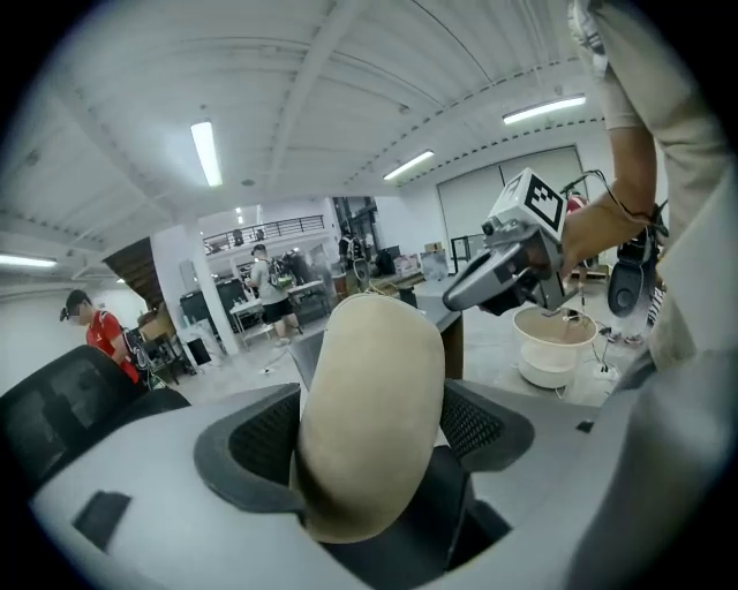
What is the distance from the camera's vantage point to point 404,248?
5545 millimetres

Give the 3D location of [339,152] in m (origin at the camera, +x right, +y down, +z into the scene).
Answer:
(-0.499, -2.447, 2.413)

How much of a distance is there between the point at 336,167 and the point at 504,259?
12.364 ft

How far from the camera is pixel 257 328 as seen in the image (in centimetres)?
303.6

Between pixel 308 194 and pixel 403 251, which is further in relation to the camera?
pixel 403 251

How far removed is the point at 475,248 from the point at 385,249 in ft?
10.128

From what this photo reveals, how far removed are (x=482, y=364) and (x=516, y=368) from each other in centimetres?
28.0

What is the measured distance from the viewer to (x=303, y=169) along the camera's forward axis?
8.574 feet

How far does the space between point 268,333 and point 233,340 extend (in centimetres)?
69.2

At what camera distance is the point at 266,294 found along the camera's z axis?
2.537 meters

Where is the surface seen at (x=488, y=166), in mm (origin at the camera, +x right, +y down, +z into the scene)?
(2716, -2998, 2947)

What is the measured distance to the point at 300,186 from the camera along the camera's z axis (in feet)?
10.311

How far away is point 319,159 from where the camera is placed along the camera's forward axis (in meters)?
2.477

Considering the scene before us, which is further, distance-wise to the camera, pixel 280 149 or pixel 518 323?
pixel 280 149

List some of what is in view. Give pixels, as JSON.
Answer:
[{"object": "glasses case", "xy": [369, 405]}]

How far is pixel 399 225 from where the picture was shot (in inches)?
208.42

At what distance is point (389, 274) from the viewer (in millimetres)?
5488

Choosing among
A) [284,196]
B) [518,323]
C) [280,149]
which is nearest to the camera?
[518,323]
